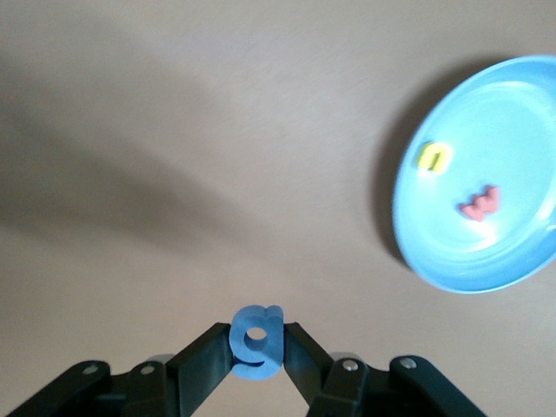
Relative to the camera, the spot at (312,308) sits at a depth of 0.30 m.
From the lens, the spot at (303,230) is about 0.27 m away.
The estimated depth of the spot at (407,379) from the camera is 0.10 m.
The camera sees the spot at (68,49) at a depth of 0.20 m.
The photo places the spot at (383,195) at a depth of 0.28 m.
